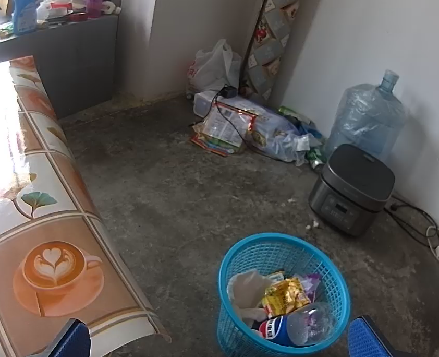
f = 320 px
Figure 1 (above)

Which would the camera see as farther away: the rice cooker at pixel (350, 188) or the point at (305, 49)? The point at (305, 49) is deeper.
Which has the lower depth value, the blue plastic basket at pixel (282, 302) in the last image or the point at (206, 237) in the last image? That would be the blue plastic basket at pixel (282, 302) in the last image.
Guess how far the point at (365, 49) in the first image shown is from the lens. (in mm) 1213mm from the camera.
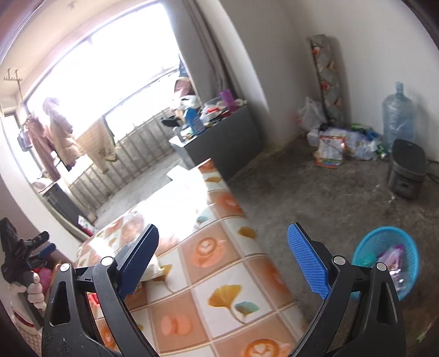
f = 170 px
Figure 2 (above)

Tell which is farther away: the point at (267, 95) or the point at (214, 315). The point at (267, 95) is more distant.
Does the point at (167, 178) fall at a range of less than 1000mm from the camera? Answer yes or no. no
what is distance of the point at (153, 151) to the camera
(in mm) 2267mm.
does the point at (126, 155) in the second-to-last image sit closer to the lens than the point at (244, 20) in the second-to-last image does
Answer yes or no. yes
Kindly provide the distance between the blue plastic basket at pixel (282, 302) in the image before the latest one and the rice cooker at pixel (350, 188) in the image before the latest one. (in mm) Just about 479mm.
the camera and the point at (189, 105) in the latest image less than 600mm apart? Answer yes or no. no
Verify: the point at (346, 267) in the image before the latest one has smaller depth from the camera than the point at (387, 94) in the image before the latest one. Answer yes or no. yes
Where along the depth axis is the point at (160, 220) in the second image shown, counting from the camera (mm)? It's 396mm away.
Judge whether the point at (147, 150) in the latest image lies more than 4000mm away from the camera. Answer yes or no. no
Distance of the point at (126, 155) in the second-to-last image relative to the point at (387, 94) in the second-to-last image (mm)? 986mm or so.
